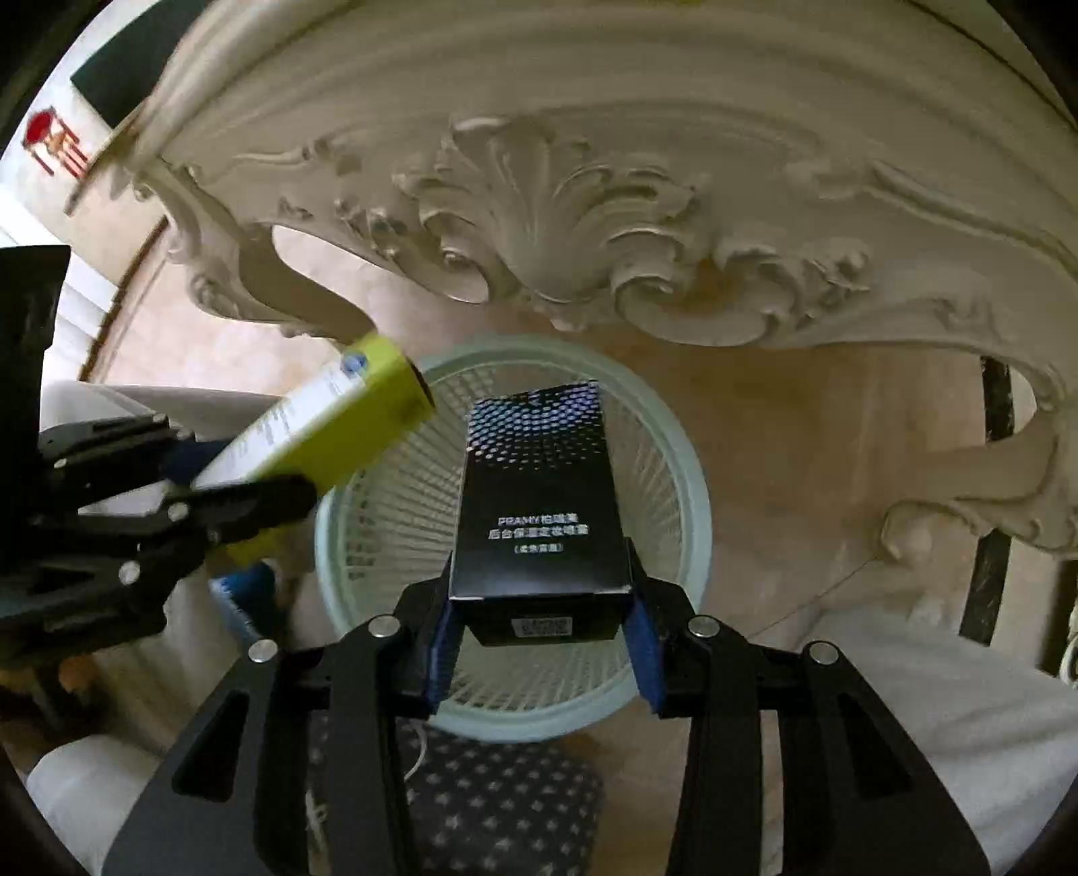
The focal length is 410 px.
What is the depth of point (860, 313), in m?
0.12
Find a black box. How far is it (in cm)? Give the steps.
Location: (540, 560)
Opposite edges: (458, 523), (617, 508)
Span in pixels = √((617 − 458)² + (523 − 508)²) = 160 px
True span ≈ 3.9 cm
Distance = focal length × true span ÷ span in pixels = 410 × 3.9 ÷ 160 = 10.0 cm
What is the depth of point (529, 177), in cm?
11.8
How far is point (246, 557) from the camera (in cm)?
10.2
